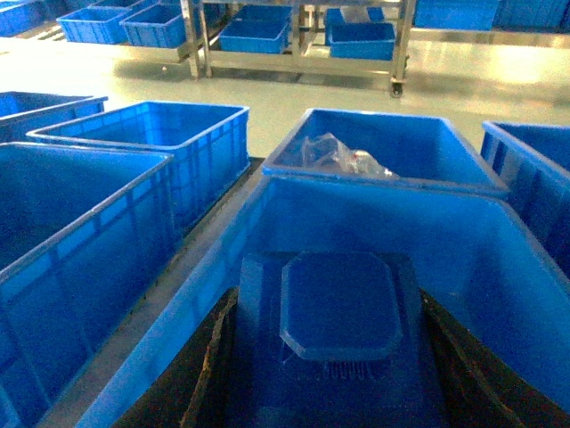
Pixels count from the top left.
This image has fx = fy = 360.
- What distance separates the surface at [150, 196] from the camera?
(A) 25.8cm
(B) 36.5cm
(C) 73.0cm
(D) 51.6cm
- D
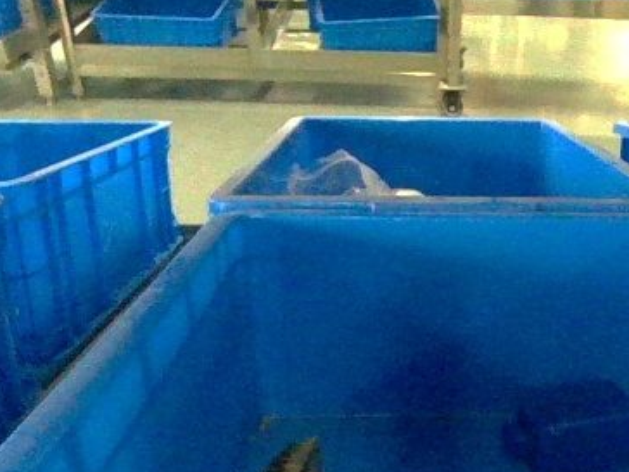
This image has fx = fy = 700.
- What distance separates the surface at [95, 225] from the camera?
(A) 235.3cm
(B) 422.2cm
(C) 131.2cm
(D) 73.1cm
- D
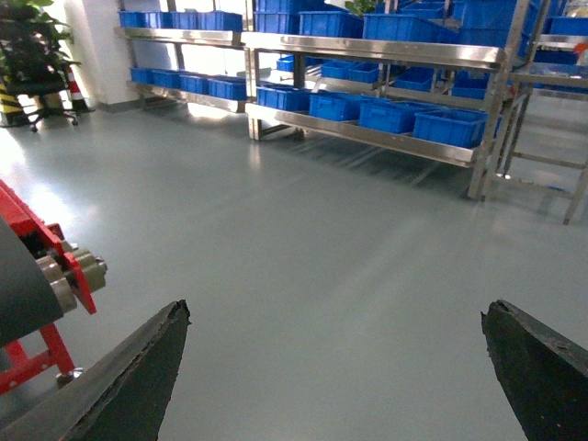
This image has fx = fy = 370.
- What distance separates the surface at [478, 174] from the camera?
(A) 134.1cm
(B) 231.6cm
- B
